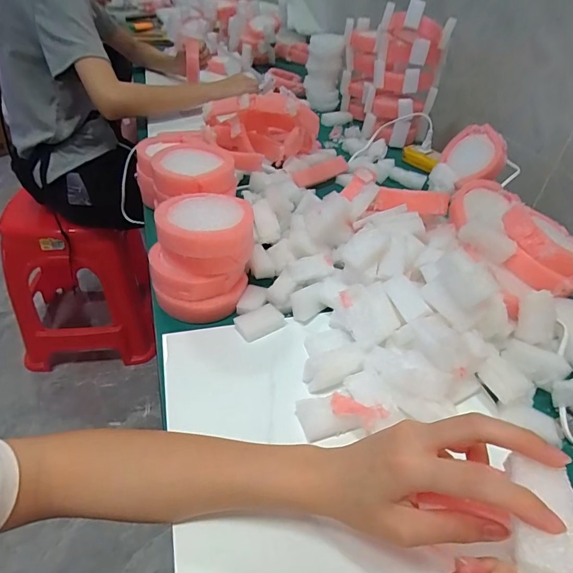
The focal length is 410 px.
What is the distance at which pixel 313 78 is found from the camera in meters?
0.991

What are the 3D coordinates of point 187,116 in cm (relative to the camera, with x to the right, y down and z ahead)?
(-21.2, -36.4, 88.1)

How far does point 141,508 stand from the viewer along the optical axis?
0.912ft

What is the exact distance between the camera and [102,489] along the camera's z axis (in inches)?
10.83

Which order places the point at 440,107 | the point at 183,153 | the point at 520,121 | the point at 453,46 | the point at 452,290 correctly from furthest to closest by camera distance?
the point at 440,107 > the point at 453,46 > the point at 520,121 > the point at 183,153 > the point at 452,290

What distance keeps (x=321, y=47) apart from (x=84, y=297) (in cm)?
114.4

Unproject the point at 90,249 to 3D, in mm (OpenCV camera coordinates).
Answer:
(-516, -97, 1083)

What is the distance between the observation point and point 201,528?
0.290 m

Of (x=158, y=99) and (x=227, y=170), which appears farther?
(x=158, y=99)

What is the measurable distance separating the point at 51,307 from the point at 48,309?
11 mm

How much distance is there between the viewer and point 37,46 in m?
0.798

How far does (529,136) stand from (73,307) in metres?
1.438

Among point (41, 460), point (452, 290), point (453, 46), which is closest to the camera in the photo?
point (41, 460)

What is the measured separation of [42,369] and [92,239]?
48.0 centimetres

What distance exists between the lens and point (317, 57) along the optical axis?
0.969 m

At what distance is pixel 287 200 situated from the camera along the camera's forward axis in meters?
0.547

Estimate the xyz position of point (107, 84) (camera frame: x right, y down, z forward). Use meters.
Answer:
(-0.335, -0.378, 0.774)

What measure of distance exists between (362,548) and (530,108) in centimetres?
85.6

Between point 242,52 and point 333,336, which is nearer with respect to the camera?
point 333,336

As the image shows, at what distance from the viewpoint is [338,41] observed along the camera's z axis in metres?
0.932

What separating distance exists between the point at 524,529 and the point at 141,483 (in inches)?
8.81

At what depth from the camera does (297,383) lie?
0.390 meters
